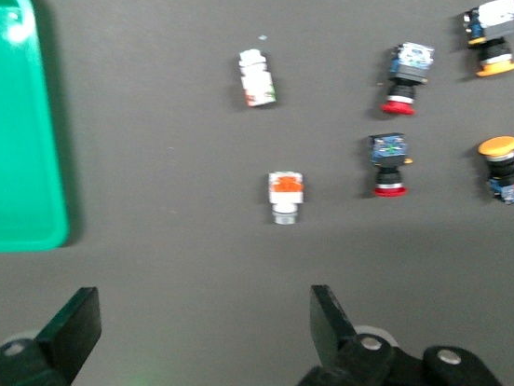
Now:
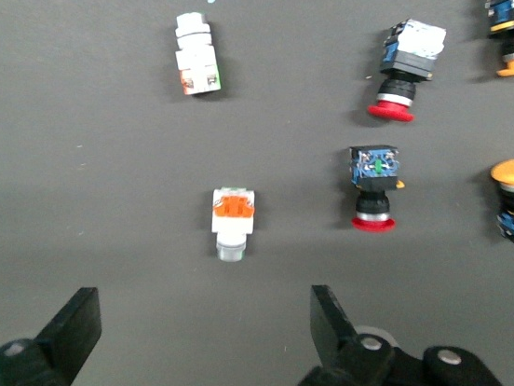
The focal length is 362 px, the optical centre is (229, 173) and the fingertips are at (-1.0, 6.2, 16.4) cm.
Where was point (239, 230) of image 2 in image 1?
[290, 201]
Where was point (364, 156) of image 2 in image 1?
[379, 141]
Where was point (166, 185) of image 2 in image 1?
[234, 172]
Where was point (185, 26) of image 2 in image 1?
[248, 59]
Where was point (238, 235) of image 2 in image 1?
[290, 205]
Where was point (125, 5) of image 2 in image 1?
[201, 46]
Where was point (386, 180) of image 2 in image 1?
[397, 158]
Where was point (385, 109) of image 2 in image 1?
[393, 107]
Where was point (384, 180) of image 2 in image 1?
[395, 158]
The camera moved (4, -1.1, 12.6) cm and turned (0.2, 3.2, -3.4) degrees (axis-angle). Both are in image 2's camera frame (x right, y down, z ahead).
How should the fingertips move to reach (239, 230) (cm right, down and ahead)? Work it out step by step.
Match in image 1: (290, 201)
Lens distortion: small
Without the rotation = (290, 201) rotated by (-0.2, -3.2, 3.4) degrees = (268, 205)
Disparity in x = 268 - 239 = 29 px
Pixels from centre = 268 - 229 = 39 px
Depth = (focal length · move right - pixels from centre · move ahead) / disparity = (362 · 4 - 39 · 12.6) / 29 = (1448 - 491.4) / 29 = 956.6 / 29 = 33.0 cm
Right of the camera = (x - centre x) · depth / focal length = (239 - 229) · 33.0 / 362 = 0.9 cm
Down from the camera = (y - centre y) · depth / focal length = (230 - 173) · 33.0 / 362 = 5.2 cm
Offset = (right, down, depth) - fingertips = (0.9, 5.2, 33.0) - (-1.0, 6.2, 16.4) = (1.9, -1.0, 16.6) cm
If I closed now, would that point be between the fingertips? no
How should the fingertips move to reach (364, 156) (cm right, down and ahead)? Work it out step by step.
Match in image 1: (379, 141)
Lens distortion: small
Without the rotation = (379, 141) rotated by (-0.2, -3.2, 3.4) degrees = (357, 151)
Disparity in x = 357 - 364 = -7 px, too small to triangulate
Depth ≈ 30.9 cm
Right of the camera = (x - centre x) · depth / focal length = (364 - 229) · 30.9 / 362 = 11.5 cm
Down from the camera = (y - centre y) · depth / focal length = (156 - 173) · 30.9 / 362 = -1.5 cm
Offset = (right, down, depth) - fingertips = (11.5, -1.5, 30.9) - (-1.0, 6.2, 16.4) = (12.5, -7.7, 14.5) cm
If I closed now, would that point be between the fingertips? no
